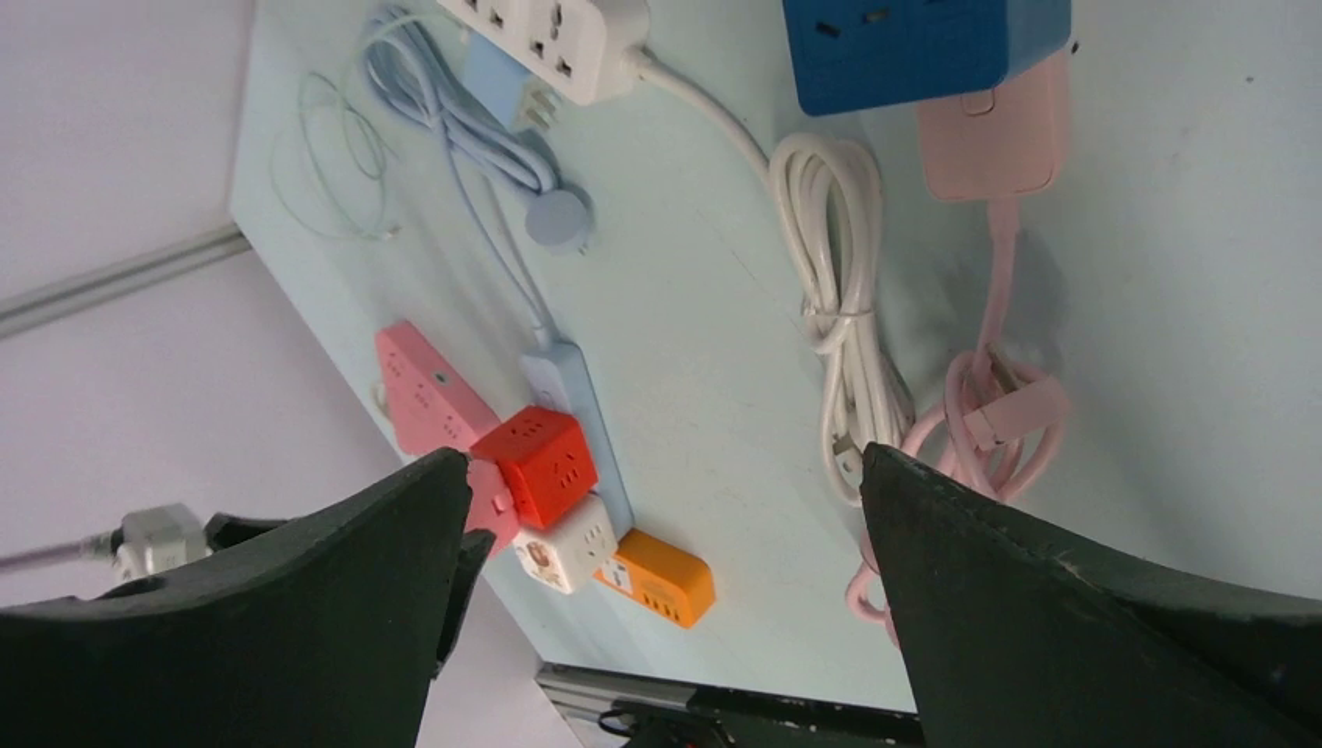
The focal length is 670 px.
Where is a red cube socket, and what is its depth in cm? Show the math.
Pixel: (535, 444)
Endpoints: (511, 420), (574, 505)
Size in pixels = sqrt((574 - 511)**2 + (505 - 420)**2) = 106 px
Actual size ~ 7.7 cm
Depth = focal length * actual size / size in pixels = 670 * 7.7 / 106 = 48.7 cm
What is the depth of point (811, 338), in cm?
31.4
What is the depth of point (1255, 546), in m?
0.26
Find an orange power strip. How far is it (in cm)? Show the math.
Pixel: (653, 572)
Endpoints: (617, 552), (711, 604)
Size in pixels = sqrt((711 - 617)**2 + (604 - 552)**2) = 107 px
Actual size ~ 8.5 cm
Depth = focal length * actual size / size in pixels = 670 * 8.5 / 107 = 53.2 cm
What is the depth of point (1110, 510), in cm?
29.1
